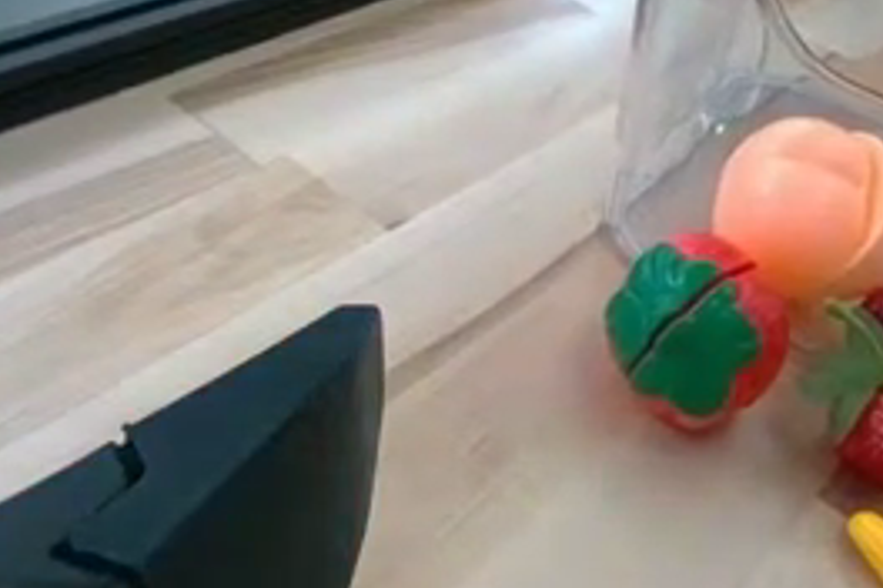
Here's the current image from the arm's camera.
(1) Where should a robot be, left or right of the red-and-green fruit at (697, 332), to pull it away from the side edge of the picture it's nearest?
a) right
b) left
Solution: b
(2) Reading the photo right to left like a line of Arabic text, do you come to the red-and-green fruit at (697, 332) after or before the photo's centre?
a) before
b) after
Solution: a
